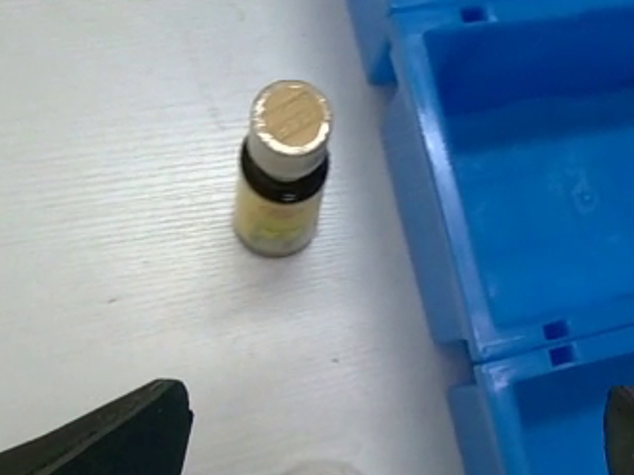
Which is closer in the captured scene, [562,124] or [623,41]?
[623,41]

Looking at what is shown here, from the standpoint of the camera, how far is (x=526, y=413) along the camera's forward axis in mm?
402

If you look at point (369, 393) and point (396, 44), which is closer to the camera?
point (396, 44)

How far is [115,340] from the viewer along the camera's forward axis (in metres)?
0.393

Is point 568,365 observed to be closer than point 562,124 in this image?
Yes

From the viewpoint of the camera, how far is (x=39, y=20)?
42.3cm

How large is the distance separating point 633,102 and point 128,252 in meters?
0.306

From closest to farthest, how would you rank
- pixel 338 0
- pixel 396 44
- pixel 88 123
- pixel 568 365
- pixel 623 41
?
pixel 568 365, pixel 396 44, pixel 623 41, pixel 88 123, pixel 338 0

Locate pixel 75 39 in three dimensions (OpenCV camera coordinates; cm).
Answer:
(-12.4, -10.2, 42.3)

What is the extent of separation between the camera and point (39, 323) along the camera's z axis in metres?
0.391

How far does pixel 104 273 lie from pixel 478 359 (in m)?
0.202

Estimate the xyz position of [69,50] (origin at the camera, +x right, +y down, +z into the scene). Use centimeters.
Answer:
(-12.7, -9.6, 42.2)

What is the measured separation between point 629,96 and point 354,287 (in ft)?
0.683

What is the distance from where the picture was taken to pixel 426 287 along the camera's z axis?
0.395 metres

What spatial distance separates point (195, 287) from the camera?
40.2 centimetres

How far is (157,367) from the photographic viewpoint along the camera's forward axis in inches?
15.41

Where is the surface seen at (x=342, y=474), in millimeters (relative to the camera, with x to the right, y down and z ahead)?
(13, 122, 380)

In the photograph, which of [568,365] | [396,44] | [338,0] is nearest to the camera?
[568,365]

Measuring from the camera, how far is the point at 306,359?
399mm

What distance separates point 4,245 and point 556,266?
29.4 centimetres

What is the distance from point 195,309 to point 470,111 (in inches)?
7.50

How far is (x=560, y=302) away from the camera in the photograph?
0.417 m

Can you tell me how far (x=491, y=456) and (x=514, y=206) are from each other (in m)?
0.157
